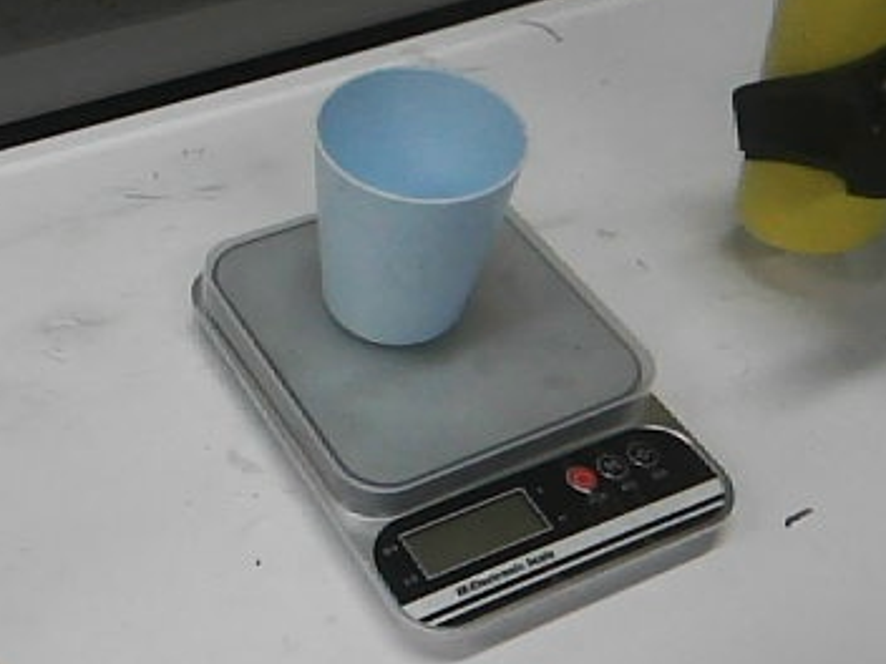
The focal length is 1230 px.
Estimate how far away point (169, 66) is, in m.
0.633
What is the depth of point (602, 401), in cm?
47.4
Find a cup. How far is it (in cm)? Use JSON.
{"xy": [421, 147], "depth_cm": 47.3}
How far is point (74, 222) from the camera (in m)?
0.580
